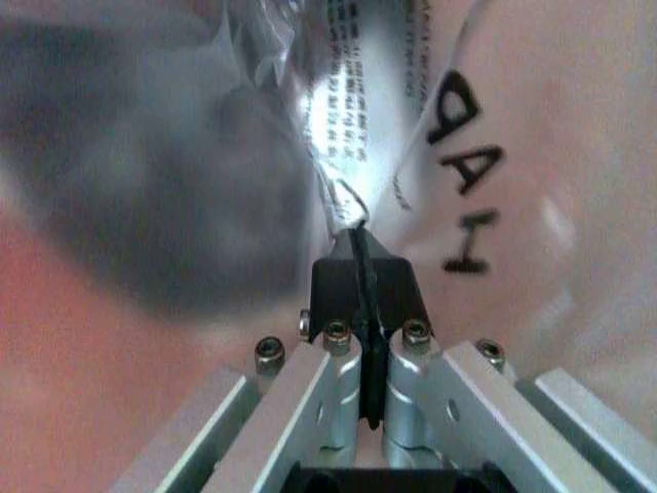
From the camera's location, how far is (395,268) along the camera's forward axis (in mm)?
118
